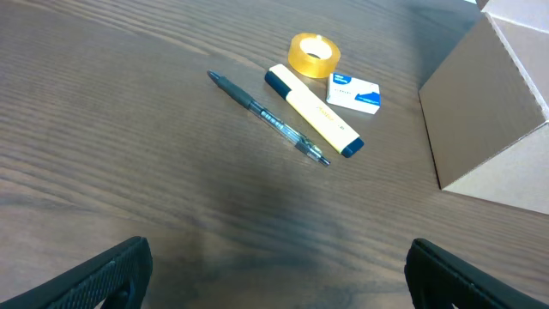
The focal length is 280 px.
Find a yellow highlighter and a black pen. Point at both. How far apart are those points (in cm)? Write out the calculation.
Yellow highlighter: pixel (319, 115), depth: about 25.6 cm
Black pen: pixel (243, 98), depth: about 25.4 cm
Offset across the image: about 7.1 cm
Depth offset = 25.6 - 25.4 = 0.2 cm
Total distance = sqrt(offset across the image^2 + depth offset^2) = sqrt(7.1^2 + 0.2^2) = 7.1 cm
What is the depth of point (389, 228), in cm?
22.3
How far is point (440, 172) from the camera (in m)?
0.259
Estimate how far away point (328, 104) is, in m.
0.284
